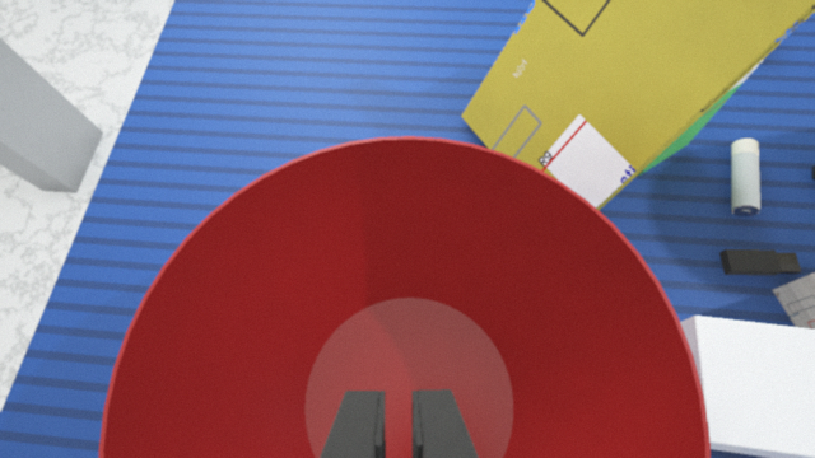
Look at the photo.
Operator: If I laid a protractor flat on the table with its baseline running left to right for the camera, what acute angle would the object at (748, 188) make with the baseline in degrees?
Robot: 74 deg.
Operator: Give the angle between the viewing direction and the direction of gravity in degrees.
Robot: 24 deg.
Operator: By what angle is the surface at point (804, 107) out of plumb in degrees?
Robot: 90 deg.
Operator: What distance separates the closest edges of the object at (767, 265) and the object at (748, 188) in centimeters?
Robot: 2 centimeters.
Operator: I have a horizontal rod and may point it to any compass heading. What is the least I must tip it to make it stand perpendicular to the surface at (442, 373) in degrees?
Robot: 90 deg.
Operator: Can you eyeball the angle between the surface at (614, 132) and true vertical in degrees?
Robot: 32 deg.
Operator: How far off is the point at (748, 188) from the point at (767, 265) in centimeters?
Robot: 5 centimeters.
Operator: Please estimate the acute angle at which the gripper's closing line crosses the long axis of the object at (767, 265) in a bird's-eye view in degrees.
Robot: 3 deg.
